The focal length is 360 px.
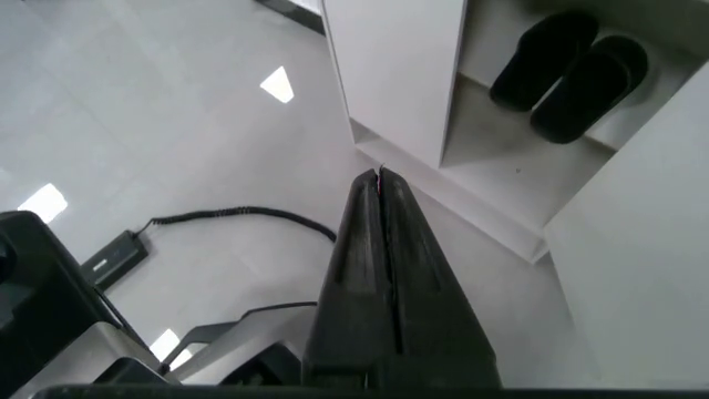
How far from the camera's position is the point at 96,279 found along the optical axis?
38.48 inches

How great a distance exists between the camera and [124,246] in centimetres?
101.1

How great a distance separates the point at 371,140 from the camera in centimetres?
102.2

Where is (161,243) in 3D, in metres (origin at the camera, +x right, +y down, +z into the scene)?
(-0.557, 0.131, 1.043)

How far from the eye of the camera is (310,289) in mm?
934

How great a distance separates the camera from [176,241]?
1.04 m

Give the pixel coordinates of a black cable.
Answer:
[222, 212]

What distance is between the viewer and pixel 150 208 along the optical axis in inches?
43.06

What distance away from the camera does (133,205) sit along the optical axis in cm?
110.6

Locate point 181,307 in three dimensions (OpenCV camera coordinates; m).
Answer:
(-0.460, 0.292, 0.961)

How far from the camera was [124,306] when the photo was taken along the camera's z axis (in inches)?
38.64
